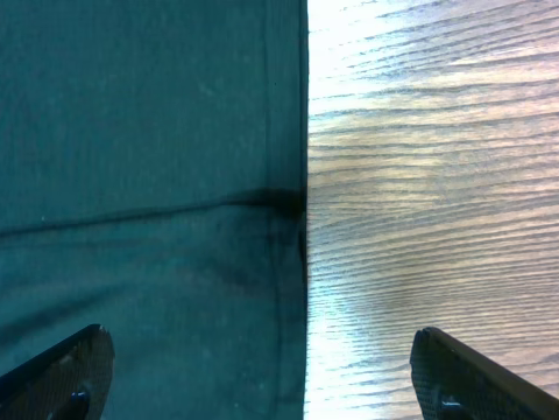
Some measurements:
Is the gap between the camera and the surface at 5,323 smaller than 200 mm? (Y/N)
N
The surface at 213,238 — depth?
223 mm
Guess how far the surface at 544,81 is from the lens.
186 mm
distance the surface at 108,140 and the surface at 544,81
228 mm
